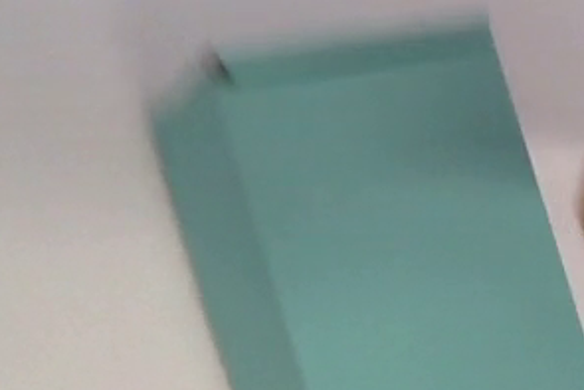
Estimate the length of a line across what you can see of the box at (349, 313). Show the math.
Physical size ≈ 11.2 cm
Endpoints: (219, 354), (558, 248)
Size in the image = √((558 − 219)² + (354 − 248)²) = 355 px
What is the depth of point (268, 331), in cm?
20.6
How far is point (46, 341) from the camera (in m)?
0.21
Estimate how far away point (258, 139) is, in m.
0.20
